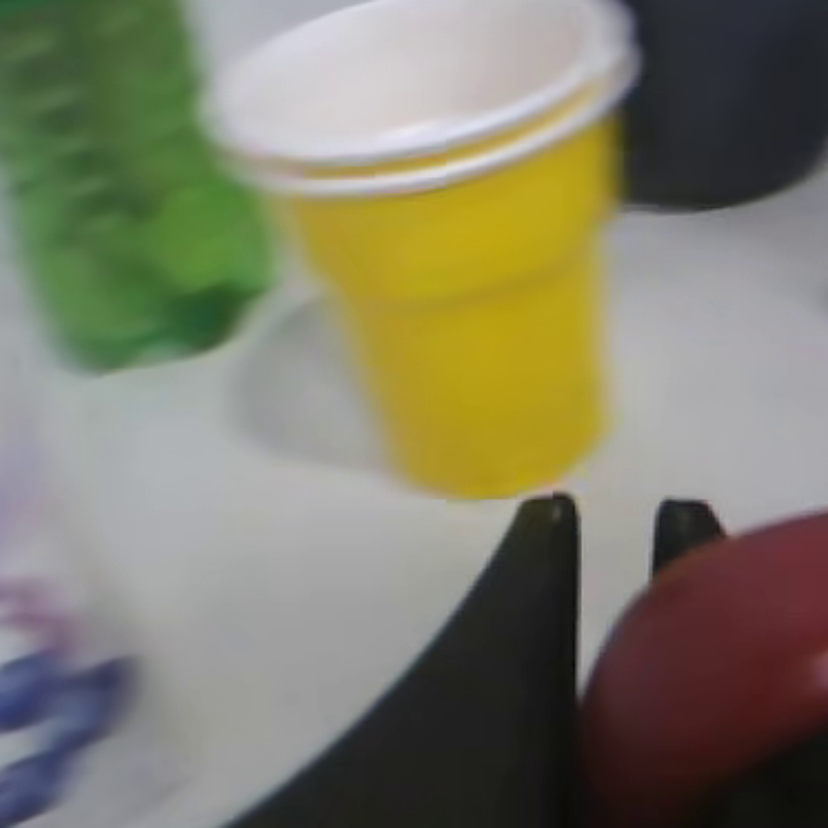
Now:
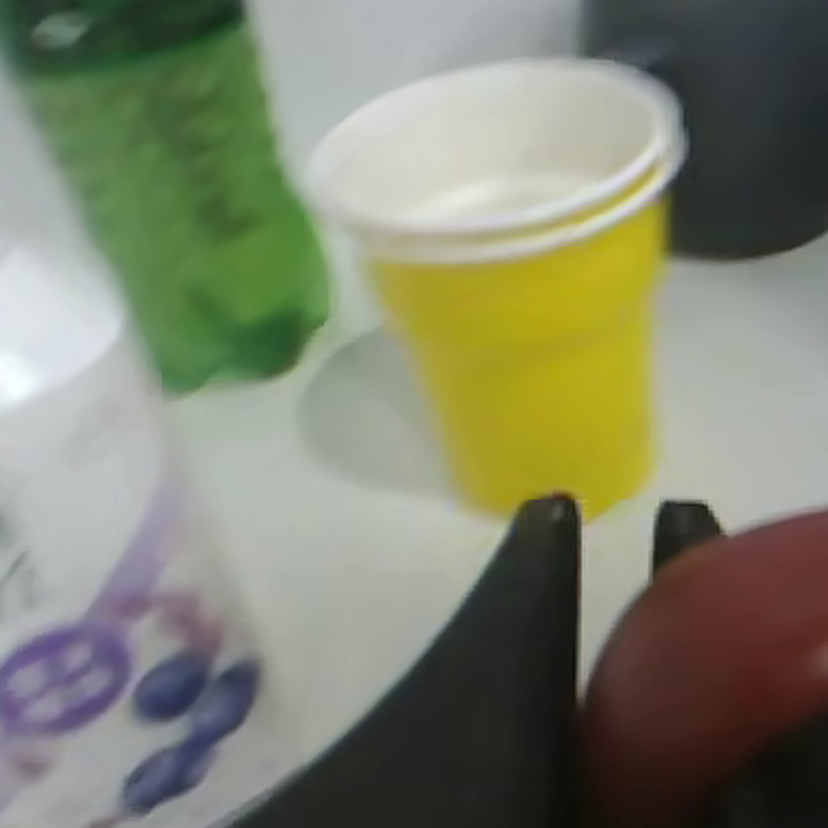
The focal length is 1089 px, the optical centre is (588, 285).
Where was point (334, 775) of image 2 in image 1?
on the gripper
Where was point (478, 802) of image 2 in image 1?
on the gripper
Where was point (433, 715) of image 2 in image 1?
on the gripper
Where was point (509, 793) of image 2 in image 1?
on the gripper
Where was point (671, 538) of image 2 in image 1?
on the gripper
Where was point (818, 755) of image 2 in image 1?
on the gripper
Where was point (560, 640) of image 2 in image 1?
on the gripper
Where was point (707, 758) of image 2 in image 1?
on the gripper
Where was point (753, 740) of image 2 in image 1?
on the gripper
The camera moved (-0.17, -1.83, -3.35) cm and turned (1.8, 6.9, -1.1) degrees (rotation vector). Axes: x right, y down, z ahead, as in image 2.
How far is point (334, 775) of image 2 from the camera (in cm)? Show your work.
Same point in image 1: it moves with the camera, so can't triangulate
Depth ≈ 6.9 cm
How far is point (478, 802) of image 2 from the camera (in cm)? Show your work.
Same point in image 1: it moves with the camera, so can't triangulate
Depth ≈ 6.5 cm
